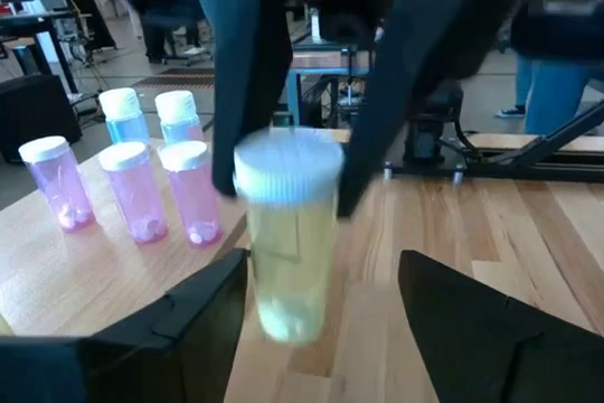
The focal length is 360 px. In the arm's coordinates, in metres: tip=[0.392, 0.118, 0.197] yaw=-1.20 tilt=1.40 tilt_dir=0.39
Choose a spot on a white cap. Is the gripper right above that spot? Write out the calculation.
White cap: pixel (122, 156)
Going straight down, the gripper lands: below the image
Offset right in the image ≈ -0.111 m
Offset up in the image ≈ 0.106 m
Image right, in the arm's axes = (cos(yaw), sin(yaw)) = (cos(-1.20), sin(-1.20)) = (0.362, -0.932)
Image up, in the arm's axes = (-sin(yaw), cos(yaw)) = (0.932, 0.362)
Move = offset right · image right + offset up · image up = -0.111 · (0.362, -0.932) + 0.106 · (0.932, 0.362) = (0.059, 0.142) m
New position = tip + move = (0.392, 0.118) + (0.059, 0.142) = (0.451, 0.260) m
Distance to move = √(0.059² + 0.142²) = 0.154 m
Lined up (within 0.02 m)? 0.154 ≥ 0.02, so no
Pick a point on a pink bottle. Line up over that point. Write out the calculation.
Pink bottle: pixel (45, 152)
Going straight down, the gripper lands: below the image
Offset right in the image ≈ -0.169 m
Offset up in the image ≈ 0.125 m
Image right, in the arm's axes = (cos(yaw), sin(yaw)) = (cos(-1.20), sin(-1.20)) = (0.362, -0.932)
Image up, in the arm's axes = (-sin(yaw), cos(yaw)) = (0.932, 0.362)
Move = offset right · image right + offset up · image up = -0.169 · (0.362, -0.932) + 0.125 · (0.932, 0.362) = (0.055, 0.203) m
New position = tip + move = (0.392, 0.118) + (0.055, 0.203) = (0.447, 0.321) m
Distance to move = √(0.055² + 0.203²) = 0.210 m
Already lined up (within 0.02 m)? 0.210 ≥ 0.02, so no
